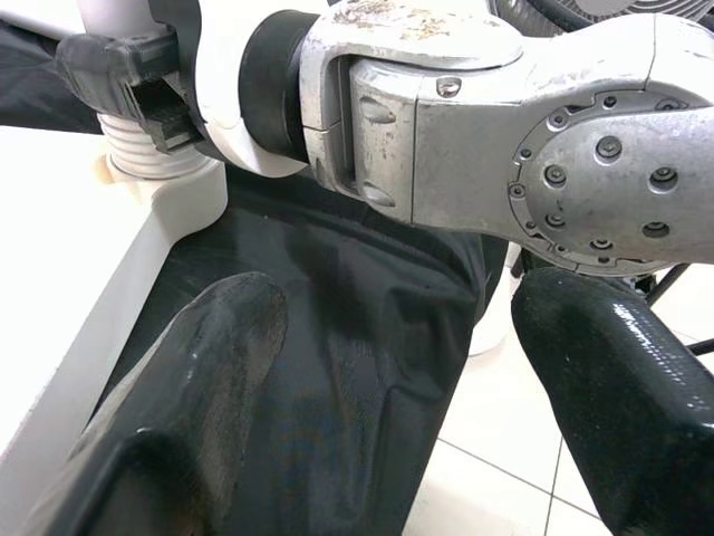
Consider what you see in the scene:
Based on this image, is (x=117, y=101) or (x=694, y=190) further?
(x=117, y=101)

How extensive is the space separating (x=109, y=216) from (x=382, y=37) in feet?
0.50

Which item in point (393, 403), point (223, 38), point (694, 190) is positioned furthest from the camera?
point (393, 403)

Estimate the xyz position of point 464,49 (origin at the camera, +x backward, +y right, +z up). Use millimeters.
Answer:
(-102, 23, 48)

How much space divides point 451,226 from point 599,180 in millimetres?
38

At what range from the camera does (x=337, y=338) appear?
22.9 centimetres

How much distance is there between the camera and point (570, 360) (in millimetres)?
76

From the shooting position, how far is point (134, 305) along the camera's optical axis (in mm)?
197

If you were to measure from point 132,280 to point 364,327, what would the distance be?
111mm

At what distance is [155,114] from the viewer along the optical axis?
0.458 ft

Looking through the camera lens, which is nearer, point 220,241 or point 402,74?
point 402,74

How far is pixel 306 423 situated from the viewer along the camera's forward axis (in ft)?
0.65

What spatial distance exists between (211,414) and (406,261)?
0.696ft

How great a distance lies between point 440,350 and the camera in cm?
23.7

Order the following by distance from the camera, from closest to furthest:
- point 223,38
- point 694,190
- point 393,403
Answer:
point 694,190, point 223,38, point 393,403

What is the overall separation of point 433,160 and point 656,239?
0.173 feet

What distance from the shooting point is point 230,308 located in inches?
3.04

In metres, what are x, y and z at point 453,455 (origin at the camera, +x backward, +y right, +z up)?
(-0.857, 0.177, -0.360)

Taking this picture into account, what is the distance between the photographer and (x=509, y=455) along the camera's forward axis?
86.3cm

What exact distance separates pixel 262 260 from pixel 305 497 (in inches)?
5.06

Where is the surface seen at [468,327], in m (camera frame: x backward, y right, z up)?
(-0.246, 0.058, -0.034)

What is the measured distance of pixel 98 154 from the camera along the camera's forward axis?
0.23 meters

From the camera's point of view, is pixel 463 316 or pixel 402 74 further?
pixel 463 316
